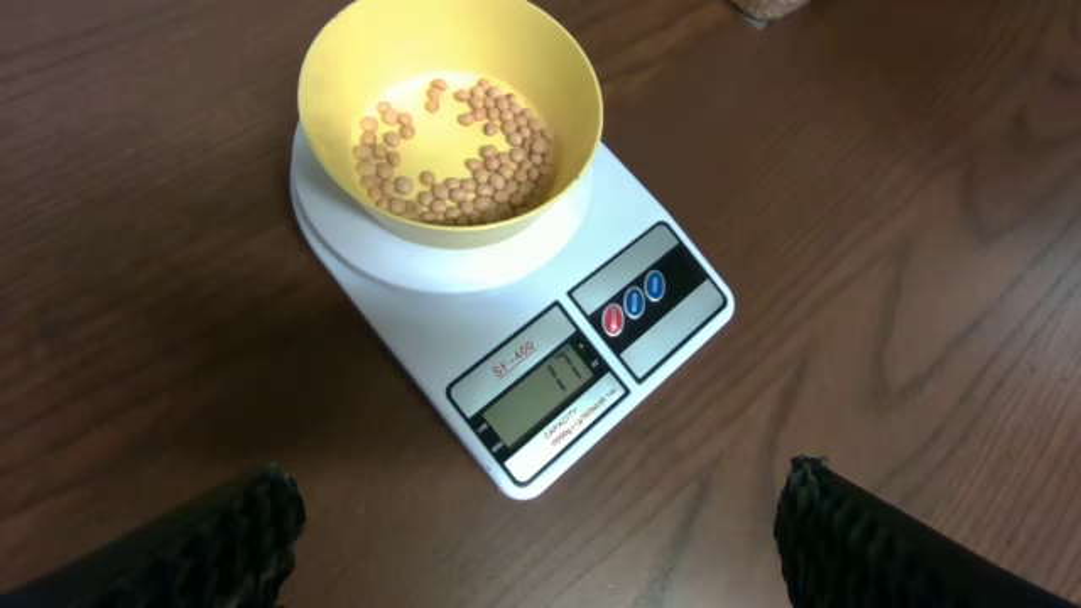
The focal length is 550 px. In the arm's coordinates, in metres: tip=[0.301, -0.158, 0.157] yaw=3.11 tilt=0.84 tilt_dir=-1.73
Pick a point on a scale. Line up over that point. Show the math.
Scale: at (537, 326)
Going straight down, the gripper lands at: (490, 512)
Gap right in the picture ≈ 0.016 m
Gap up in the picture ≈ 0.081 m
Picture right, in the arm's axes = (cos(yaw), sin(yaw)) = (cos(3.11), sin(3.11)) = (-1.000, 0.032)
Picture up, in the arm's axes = (-sin(yaw), cos(yaw)) = (-0.032, -1.000)
Move = gap right × picture right + gap up × picture up = 0.016 × (-1.000, 0.032) + 0.081 × (-0.032, -1.000) = (-0.019, -0.080) m
New position = tip + move = (0.301, -0.158) + (-0.019, -0.080) = (0.282, -0.238) m
Length of the move = √((-0.019)² + (-0.080)²) = 0.082 m
Lined up before moving (within 0.02 m)? 0.082 ≥ 0.02, so no
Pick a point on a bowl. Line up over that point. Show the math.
Bowl: at (392, 44)
Going straight down, the gripper lands at: (490, 512)
Gap right in the picture ≈ -0.056 m
Gap up in the picture ≈ 0.192 m
Picture right, in the arm's axes = (cos(yaw), sin(yaw)) = (cos(3.11), sin(3.11)) = (-1.000, 0.032)
Picture up, in the arm's axes = (-sin(yaw), cos(yaw)) = (-0.032, -1.000)
Move = gap right × picture right + gap up × picture up = -0.056 × (-1.000, 0.032) + 0.192 × (-0.032, -1.000) = (0.050, -0.194) m
New position = tip + move = (0.301, -0.158) + (0.050, -0.194) = (0.351, -0.352) m
Length of the move = √(0.050² + (-0.194)²) = 0.200 m
Lined up before moving (within 0.02 m)? 0.200 ≥ 0.02, so no
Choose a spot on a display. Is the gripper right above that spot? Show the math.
Display: at (553, 382)
Going straight down, the gripper lands at: (490, 512)
Gap right in the picture ≈ 0.025 m
Gap up in the picture ≈ 0.056 m
Picture right, in the arm's axes = (cos(yaw), sin(yaw)) = (cos(3.11), sin(3.11)) = (-1.000, 0.032)
Picture up, in the arm's axes = (-sin(yaw), cos(yaw)) = (-0.032, -1.000)
Move = gap right × picture right + gap up × picture up = 0.025 × (-1.000, 0.032) + 0.056 × (-0.032, -1.000) = (-0.027, -0.055) m
New position = tip + move = (0.301, -0.158) + (-0.027, -0.055) = (0.274, -0.213) m
Length of the move = √((-0.027)² + (-0.055)²) = 0.061 m
Lined up (within 0.02 m)? 0.061 ≥ 0.02, so no
